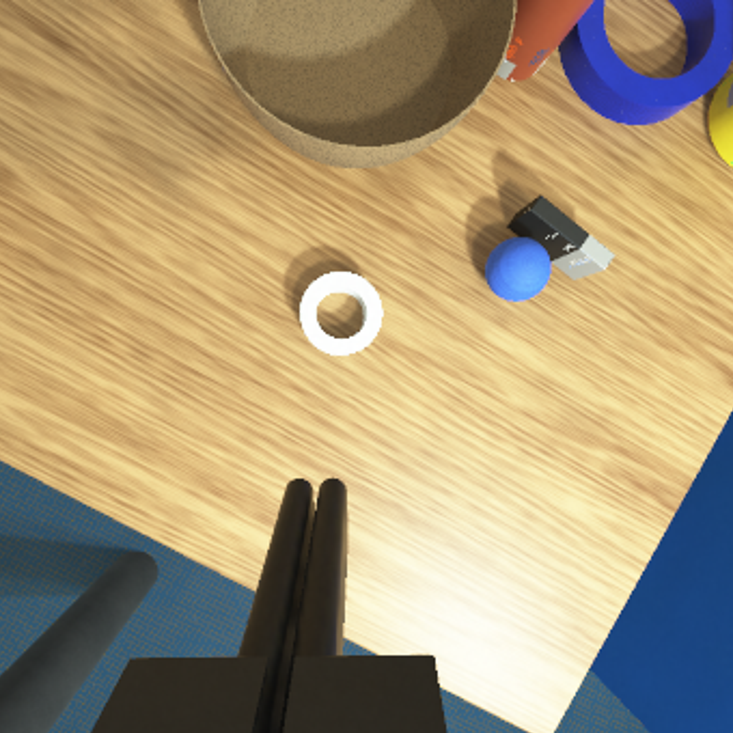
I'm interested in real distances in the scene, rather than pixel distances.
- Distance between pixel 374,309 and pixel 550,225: 11.7 cm
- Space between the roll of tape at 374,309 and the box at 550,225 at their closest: 10.2 cm
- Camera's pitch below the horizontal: 83°
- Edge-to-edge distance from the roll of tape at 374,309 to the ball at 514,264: 7.0 cm
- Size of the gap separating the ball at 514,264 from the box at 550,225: 0.7 cm
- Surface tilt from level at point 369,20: 0°
